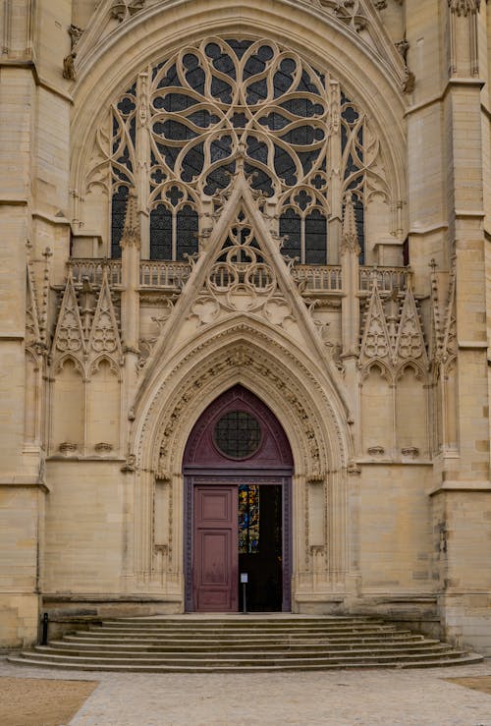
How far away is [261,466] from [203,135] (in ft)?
22.9

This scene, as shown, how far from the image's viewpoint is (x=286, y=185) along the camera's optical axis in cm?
2473

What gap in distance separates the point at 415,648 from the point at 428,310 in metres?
6.67

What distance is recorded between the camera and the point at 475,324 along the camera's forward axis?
873 inches

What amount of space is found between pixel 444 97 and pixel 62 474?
34.3ft

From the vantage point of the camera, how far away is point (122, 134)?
24.6m

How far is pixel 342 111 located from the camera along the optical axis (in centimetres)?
2503

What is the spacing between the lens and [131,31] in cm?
2462

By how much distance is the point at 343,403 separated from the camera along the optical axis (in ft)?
74.6

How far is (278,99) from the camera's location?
24984 mm

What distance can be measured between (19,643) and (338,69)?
13277mm

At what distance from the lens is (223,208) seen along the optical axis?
919 inches

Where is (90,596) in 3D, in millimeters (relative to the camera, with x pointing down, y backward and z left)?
(4237, -21625, 2804)

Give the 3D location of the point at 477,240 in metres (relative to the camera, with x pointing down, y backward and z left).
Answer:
(-2.31, -22.45, -4.37)

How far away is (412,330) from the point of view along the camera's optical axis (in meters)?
23.0

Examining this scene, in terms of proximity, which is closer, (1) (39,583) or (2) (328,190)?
(1) (39,583)

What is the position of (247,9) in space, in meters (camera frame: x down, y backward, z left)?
(-7.48, -25.23, -0.05)

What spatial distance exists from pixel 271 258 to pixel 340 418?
339 centimetres

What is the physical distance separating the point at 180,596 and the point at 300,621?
8.70 feet
